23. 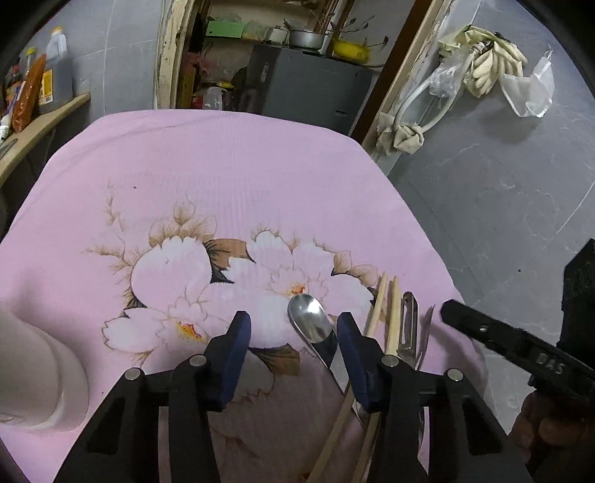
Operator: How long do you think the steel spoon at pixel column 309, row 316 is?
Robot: The longest measurement of the steel spoon at pixel column 309, row 316 is around 4.4cm.
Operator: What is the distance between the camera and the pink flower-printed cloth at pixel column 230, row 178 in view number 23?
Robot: Looking through the camera, the pink flower-printed cloth at pixel column 230, row 178 in view number 23 is about 18.9cm away.
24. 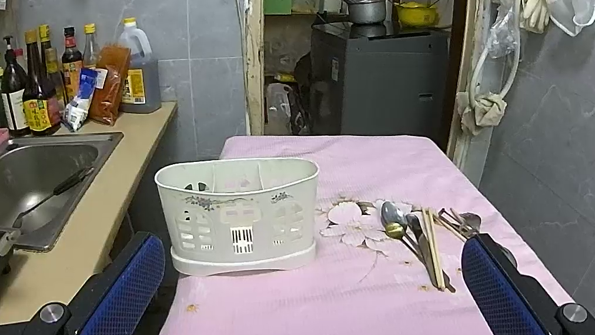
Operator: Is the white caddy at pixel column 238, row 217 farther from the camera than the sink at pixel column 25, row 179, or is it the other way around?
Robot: Of the white caddy at pixel column 238, row 217 and the sink at pixel column 25, row 179, the camera is farther from the sink.
